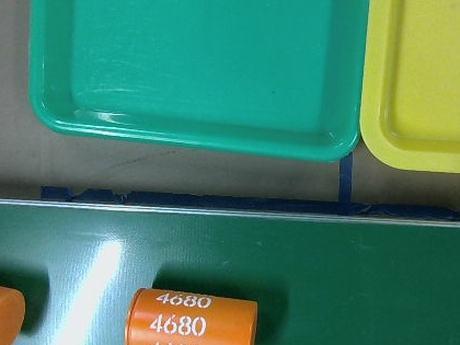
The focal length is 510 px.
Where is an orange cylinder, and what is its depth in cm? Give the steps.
Position in the image: (176, 326)
Edge pixels: (127, 320), (254, 337)
Size in the image = √((254 − 127)² + (337 − 320)²) = 128 px
Real size ≈ 8.1 cm
Distance = focal length × real size ÷ size in the image = 510 × 8.1 ÷ 128 = 32.3 cm
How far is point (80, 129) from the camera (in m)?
0.381
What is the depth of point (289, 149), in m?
0.378
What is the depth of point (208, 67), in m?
0.393
